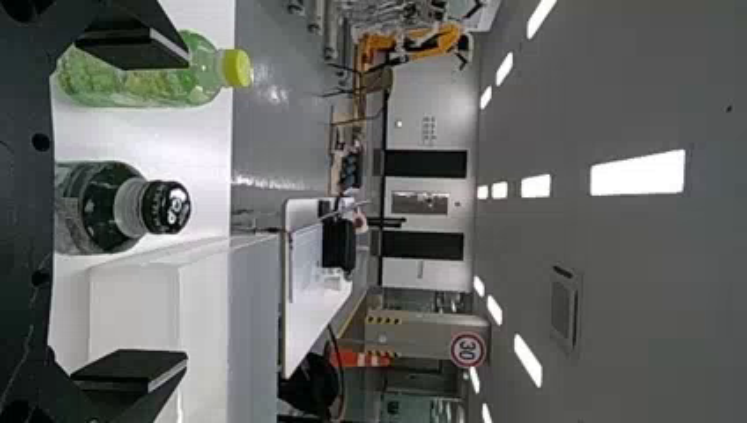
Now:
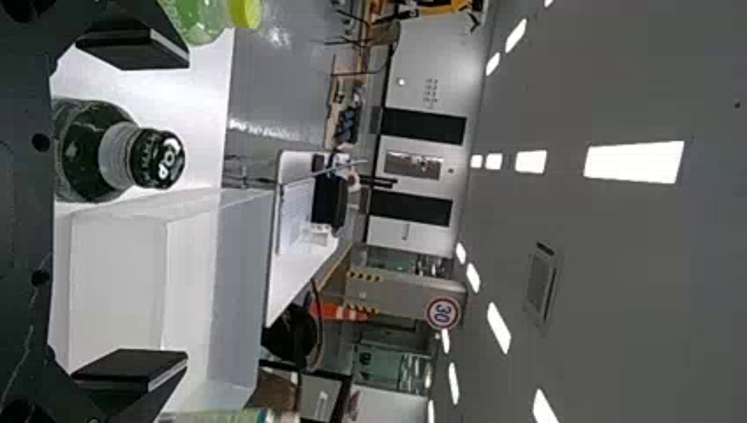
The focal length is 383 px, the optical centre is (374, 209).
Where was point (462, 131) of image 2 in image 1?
[464, 164]
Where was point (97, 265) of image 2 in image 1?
[115, 316]
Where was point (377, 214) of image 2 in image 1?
[390, 255]
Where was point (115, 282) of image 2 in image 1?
[132, 331]
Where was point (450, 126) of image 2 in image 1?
[451, 160]
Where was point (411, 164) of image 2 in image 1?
[418, 202]
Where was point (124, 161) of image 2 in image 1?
[136, 211]
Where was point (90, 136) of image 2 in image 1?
[105, 193]
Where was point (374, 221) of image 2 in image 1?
[387, 262]
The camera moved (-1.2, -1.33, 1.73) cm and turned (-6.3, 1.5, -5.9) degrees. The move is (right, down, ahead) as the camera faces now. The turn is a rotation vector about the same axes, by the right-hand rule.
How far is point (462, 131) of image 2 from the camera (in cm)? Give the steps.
In image 1: (464, 164)
Lens distortion: small
With the camera's turn undone = (464, 164) rotated by (6.3, -1.5, 5.9) degrees = (461, 130)
Parallax in x = 461 - 462 = -1 px, too small to triangulate
Depth ≈ 785.7 cm
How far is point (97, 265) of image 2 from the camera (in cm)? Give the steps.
In image 1: (115, 316)
Lens distortion: small
With the camera's turn undone = (115, 316) rotated by (6.3, -1.5, 5.9) degrees = (98, 246)
Parallax in y = 246 - 265 = -19 px
Pixels from centre = 246 - 209 = 37 px
Depth = (focal length · move down - pixels from centre · move ahead) / parallax = (383 · (-1.33) - 37 · 1.73) / (-19) = (-509.39 - 64.01) / (-19) = -573.4 / (-19) = 30.2 cm
